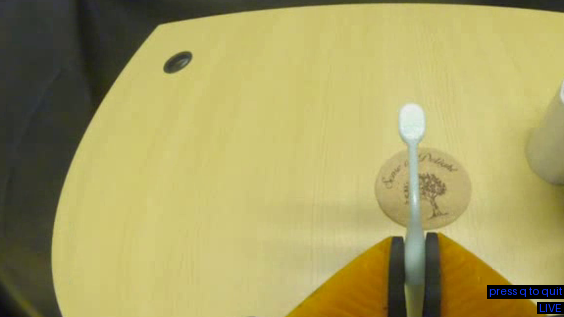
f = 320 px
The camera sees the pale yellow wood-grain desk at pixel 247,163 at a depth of 424 millimeters.
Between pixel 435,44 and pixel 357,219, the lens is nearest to pixel 357,219.
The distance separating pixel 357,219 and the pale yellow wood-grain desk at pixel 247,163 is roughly 167 millimeters.
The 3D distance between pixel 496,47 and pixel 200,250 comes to 572 millimeters.
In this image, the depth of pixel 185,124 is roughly 500 millimeters.
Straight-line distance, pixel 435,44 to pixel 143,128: 538 millimeters.
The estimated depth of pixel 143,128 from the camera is 528 millimeters.
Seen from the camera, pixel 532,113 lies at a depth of 323 millimeters.
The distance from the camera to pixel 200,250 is 380 millimeters.
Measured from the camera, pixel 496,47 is 401 millimeters away.
